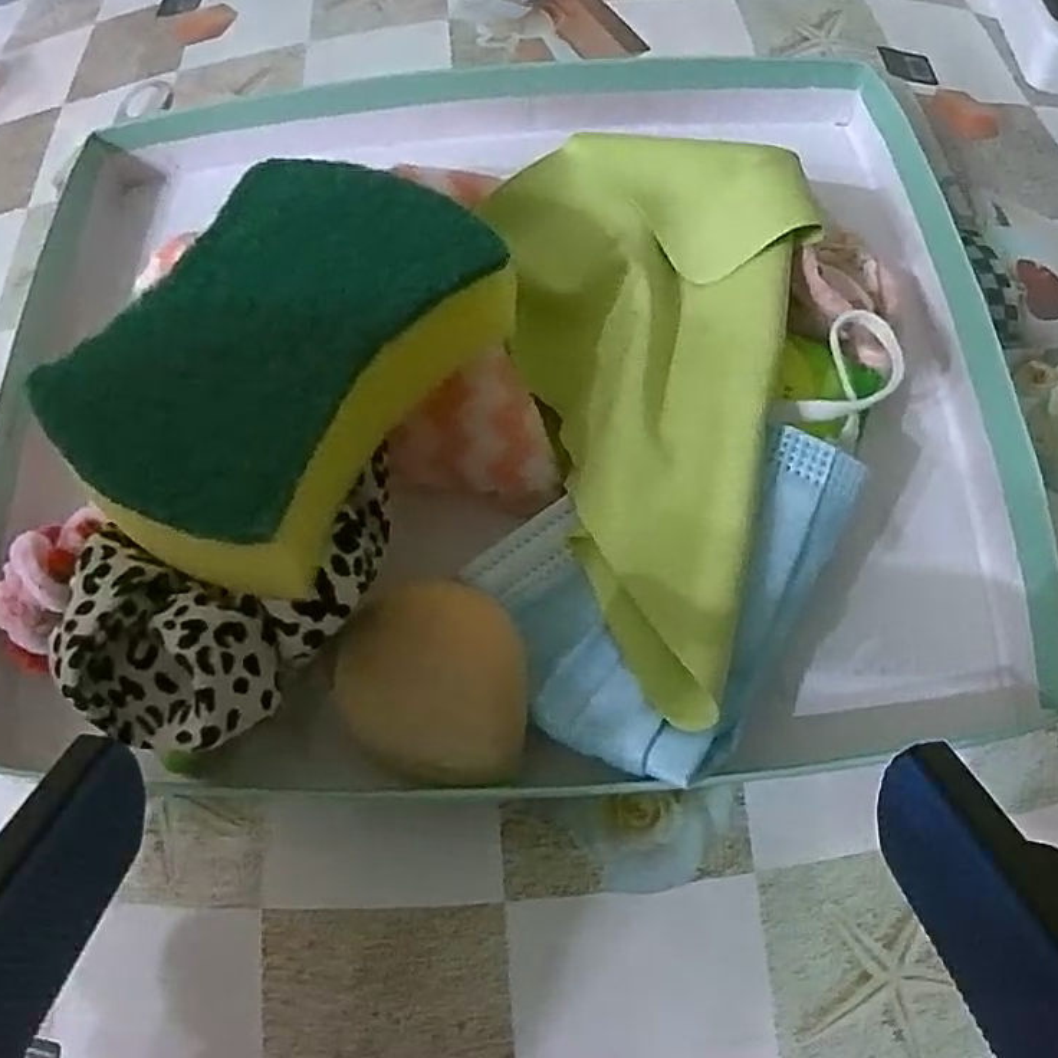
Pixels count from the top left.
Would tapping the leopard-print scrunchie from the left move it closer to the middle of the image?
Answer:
Yes
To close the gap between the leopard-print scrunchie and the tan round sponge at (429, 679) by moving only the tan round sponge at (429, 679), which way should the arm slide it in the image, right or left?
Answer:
Left
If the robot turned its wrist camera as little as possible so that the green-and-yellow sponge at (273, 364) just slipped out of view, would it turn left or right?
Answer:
Right
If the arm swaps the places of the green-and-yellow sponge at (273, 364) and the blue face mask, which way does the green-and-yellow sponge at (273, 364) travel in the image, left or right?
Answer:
Right
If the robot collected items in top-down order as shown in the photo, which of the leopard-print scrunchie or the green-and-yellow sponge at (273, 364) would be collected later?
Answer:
The leopard-print scrunchie
